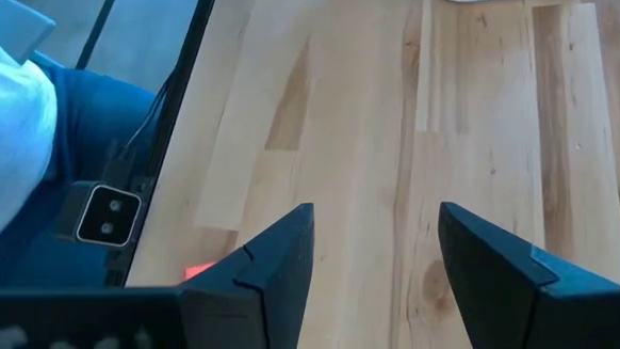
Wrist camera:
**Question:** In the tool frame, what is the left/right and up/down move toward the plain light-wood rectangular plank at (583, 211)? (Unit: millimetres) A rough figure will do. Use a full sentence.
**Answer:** The alignment correction needed for the plain light-wood rectangular plank at (583, 211) in the gripper's own frame is 140 mm right and 54 mm down.

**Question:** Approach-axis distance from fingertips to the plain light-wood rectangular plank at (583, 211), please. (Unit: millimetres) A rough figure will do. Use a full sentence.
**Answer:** In the gripper's forward direction, the gap from the tips to the plain light-wood rectangular plank at (583, 211) measures 98 mm.

